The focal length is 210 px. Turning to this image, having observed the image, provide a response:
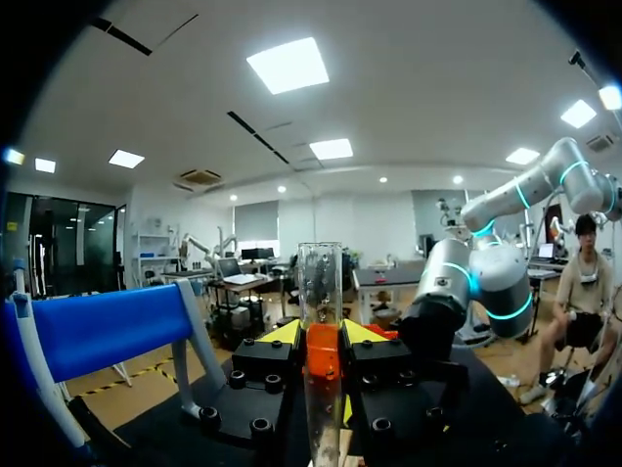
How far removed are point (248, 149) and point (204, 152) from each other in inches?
28.42

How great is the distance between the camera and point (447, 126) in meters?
2.10

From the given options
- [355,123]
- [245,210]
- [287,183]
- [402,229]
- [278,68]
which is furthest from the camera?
[245,210]

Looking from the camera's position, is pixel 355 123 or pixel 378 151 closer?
pixel 355 123

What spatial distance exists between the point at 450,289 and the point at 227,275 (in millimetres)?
2223

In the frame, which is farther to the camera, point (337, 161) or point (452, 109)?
point (337, 161)

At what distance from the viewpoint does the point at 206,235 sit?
525.0cm

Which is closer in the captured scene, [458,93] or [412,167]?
[458,93]

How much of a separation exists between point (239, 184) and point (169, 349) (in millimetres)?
3533

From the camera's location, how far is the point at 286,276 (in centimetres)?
255.5

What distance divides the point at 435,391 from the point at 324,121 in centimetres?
271.3

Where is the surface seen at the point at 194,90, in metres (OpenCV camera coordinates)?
(-1.185, -1.447, 1.471)

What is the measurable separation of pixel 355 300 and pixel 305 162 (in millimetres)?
2745

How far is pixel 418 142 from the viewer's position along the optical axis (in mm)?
2696

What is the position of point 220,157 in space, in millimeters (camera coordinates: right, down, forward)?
(-1501, -1273, 3053)

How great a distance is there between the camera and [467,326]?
1671 mm

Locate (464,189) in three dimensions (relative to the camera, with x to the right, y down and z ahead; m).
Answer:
(4.083, -1.252, 4.402)

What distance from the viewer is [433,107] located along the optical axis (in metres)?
1.79

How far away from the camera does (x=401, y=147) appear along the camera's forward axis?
2937mm

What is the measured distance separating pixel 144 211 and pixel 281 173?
317.8cm

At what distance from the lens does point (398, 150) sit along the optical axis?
305.2 centimetres

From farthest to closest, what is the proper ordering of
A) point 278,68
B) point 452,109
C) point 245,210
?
point 245,210, point 452,109, point 278,68

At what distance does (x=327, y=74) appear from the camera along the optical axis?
57.97 inches
